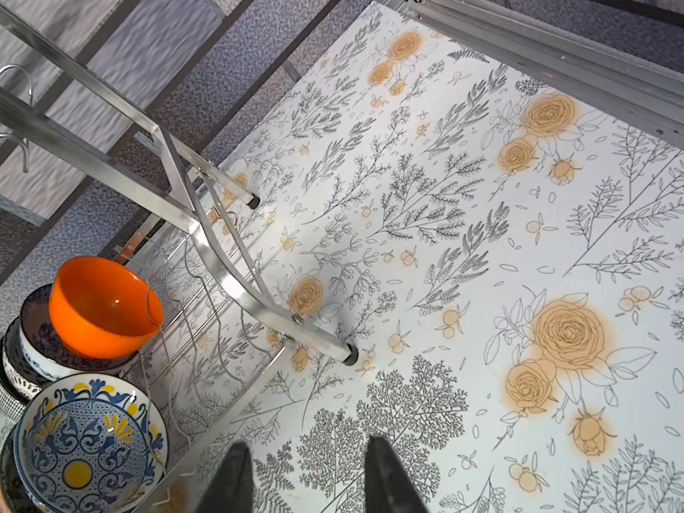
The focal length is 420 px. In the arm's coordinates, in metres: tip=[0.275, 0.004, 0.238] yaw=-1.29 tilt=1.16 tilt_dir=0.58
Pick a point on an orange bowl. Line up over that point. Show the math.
Orange bowl: at (101, 308)
Spot straight below the gripper: (521, 510)
Gap right in the image ≈ -0.355 m
Gap up in the image ≈ 0.170 m
Image right, in the arm's axes = (cos(yaw), sin(yaw)) = (cos(-1.29), sin(-1.29)) = (0.277, -0.961)
Image up, in the arm's axes = (-sin(yaw), cos(yaw)) = (0.961, 0.277)
Move = gap right × image right + gap up × image up = -0.355 × (0.277, -0.961) + 0.170 × (0.961, 0.277) = (0.065, 0.388) m
New position = tip + move = (0.275, 0.004) + (0.065, 0.388) = (0.340, 0.392) m
Length of the move = √(0.065² + 0.388²) = 0.393 m
Already lined up (within 0.02 m)? 0.393 ≥ 0.02, so no
